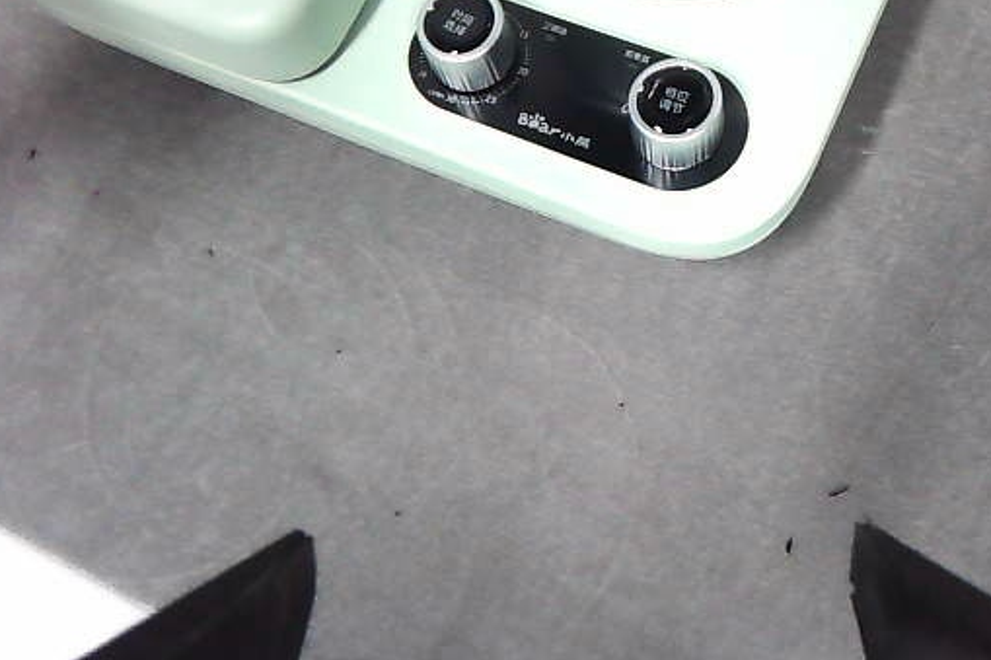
Input: Gripper-to-white strip at (x=24, y=612) alignment offset, please.
Output: left by 23.2 cm, down by 16.3 cm
Input: If the gripper moves 39 cm in the direction it points, is it still short of the white strip at (x=24, y=612), or not? Write 1 for yes and 0 for no.
Output: 0
